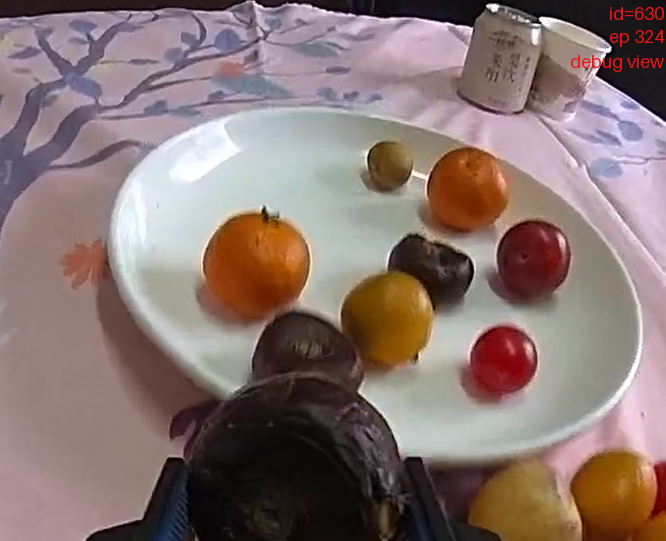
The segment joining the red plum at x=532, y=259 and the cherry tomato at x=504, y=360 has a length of 7.4 cm.
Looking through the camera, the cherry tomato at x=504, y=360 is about 25.2 cm away.
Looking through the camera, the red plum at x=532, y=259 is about 30.6 cm away.
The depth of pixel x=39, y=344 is 24.5 cm.
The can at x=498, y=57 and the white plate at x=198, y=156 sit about 31.8 cm from each other.
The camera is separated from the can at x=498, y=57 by 52.9 cm.
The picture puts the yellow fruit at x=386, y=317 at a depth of 24.9 cm.
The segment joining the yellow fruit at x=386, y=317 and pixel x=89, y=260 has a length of 14.9 cm.
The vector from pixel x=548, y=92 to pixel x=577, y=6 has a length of 92.1 cm.
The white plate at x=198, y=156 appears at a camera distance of 33.5 cm.
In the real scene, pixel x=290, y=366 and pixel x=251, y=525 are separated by 12.4 cm, point to point.
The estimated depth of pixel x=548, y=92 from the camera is 56.3 cm.
